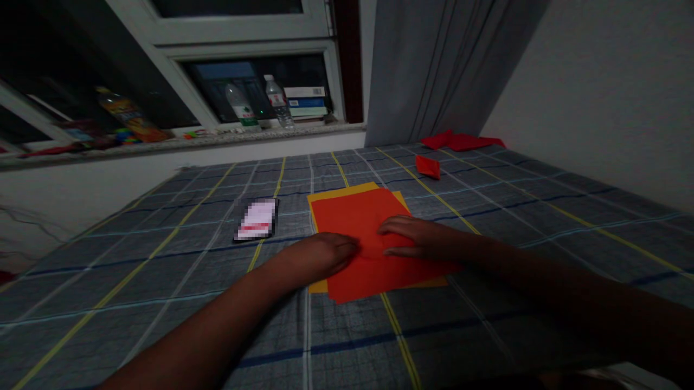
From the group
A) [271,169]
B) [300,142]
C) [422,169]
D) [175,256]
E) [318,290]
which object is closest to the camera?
[318,290]

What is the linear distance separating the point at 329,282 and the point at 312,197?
0.967ft

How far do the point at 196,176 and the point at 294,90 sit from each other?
59.1 cm

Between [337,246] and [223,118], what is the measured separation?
0.95 metres

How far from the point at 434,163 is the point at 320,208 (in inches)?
15.91

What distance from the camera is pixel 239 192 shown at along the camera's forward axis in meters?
0.55

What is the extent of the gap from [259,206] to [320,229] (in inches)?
7.99

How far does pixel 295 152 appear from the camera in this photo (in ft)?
2.60

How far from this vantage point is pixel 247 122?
68.2cm

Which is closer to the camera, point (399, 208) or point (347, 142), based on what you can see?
point (399, 208)

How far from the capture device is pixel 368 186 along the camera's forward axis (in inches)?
20.57

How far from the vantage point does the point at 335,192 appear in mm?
508

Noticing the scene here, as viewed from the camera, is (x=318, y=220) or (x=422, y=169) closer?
(x=318, y=220)

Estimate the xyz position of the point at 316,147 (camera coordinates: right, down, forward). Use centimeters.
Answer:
(-16.4, -29.5, 79.1)

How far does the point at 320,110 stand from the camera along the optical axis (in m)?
0.73

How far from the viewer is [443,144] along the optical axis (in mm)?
747

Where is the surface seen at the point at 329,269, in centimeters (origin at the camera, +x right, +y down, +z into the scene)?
(-3.2, 14.0, 24.8)

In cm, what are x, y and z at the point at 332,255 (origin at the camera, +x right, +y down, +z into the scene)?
(-2.8, 11.3, 24.9)

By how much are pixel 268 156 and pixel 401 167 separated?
59.1 centimetres

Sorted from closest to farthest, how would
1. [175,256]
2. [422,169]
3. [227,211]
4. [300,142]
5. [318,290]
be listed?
[318,290] → [175,256] → [227,211] → [422,169] → [300,142]

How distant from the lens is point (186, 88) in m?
0.67

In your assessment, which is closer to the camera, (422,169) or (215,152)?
(422,169)

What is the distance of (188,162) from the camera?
0.76 metres
